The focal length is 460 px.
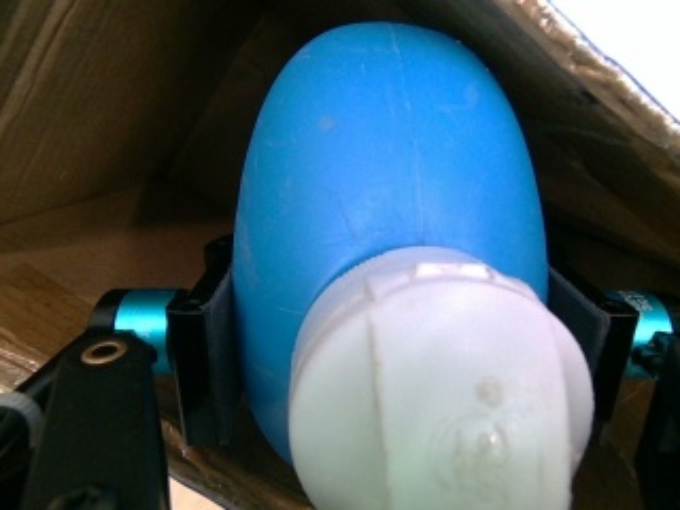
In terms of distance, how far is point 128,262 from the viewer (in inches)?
5.10

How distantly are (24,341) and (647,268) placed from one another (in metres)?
0.149

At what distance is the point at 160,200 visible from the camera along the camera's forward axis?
0.603 ft

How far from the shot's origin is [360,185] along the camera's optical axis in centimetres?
7.5

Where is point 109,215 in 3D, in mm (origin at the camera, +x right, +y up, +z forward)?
(-73, 12, 145)

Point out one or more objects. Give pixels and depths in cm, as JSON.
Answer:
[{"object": "blue bottle", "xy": [389, 181], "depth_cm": 7.5}, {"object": "white cap", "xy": [440, 392], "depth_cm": 5.2}]

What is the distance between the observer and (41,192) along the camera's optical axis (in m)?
0.112

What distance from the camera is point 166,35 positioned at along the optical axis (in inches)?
5.00

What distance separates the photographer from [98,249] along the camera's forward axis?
0.125m

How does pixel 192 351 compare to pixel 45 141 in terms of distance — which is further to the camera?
pixel 45 141

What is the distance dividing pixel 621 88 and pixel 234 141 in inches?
7.02

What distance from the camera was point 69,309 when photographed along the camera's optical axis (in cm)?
9.5

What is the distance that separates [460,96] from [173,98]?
0.397 ft

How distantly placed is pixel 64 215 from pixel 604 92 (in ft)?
0.428

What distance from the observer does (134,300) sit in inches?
3.16

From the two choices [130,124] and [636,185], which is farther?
[130,124]

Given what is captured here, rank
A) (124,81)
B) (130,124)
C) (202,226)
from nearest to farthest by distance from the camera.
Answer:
(124,81)
(130,124)
(202,226)

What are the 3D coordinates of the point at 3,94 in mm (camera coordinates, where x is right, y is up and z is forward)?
(-57, 27, 77)
